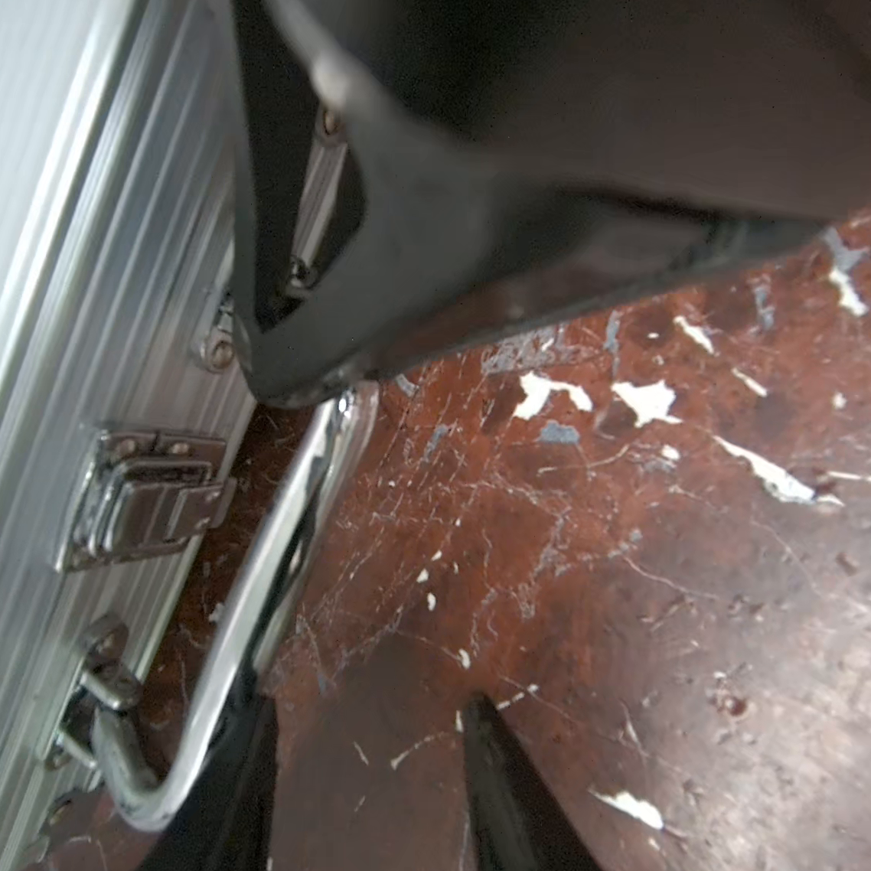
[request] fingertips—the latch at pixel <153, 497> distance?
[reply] about 5.8 cm
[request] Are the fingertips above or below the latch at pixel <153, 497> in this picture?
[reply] below
